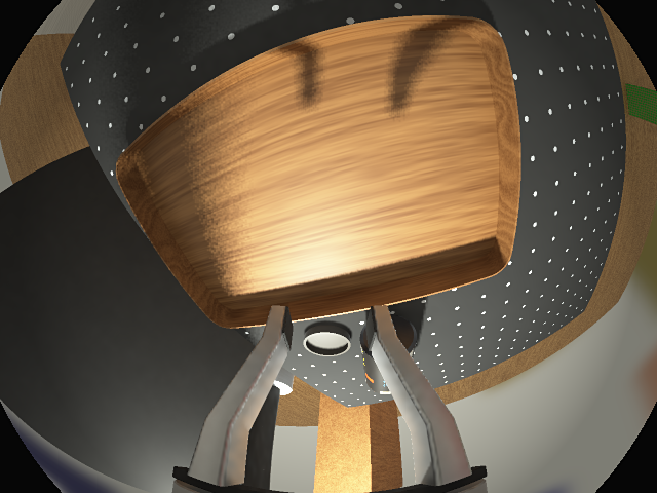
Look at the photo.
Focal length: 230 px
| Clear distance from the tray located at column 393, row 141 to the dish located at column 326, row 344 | 0.052 m |
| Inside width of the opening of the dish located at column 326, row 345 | 0.058 m |
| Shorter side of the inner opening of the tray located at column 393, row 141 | 0.224 m |
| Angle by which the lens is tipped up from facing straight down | 33 deg |
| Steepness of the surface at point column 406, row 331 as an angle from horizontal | 90 deg |
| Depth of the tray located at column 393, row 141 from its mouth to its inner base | 0.030 m |
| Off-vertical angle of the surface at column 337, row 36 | 0 deg |
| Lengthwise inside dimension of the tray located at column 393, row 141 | 0.339 m |
